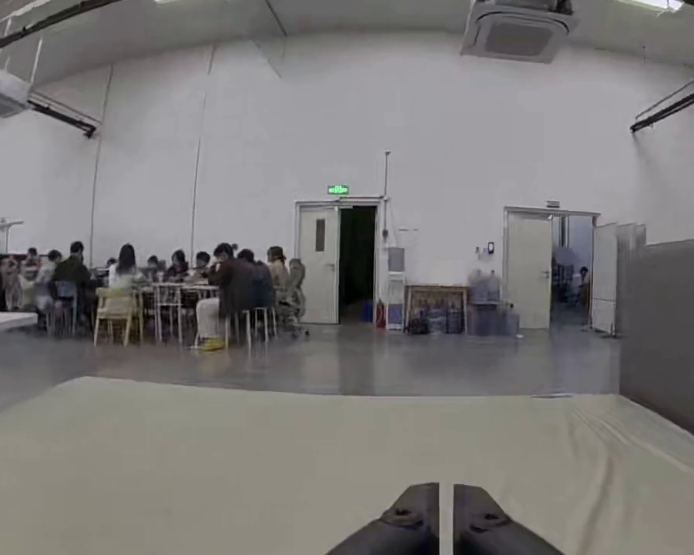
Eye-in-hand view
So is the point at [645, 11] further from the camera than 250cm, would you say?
Yes.
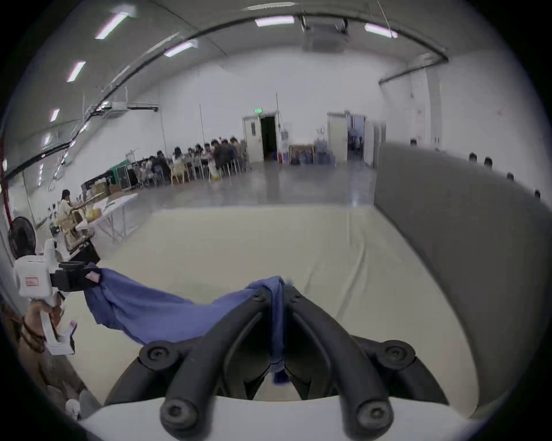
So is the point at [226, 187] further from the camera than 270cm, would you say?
Yes.
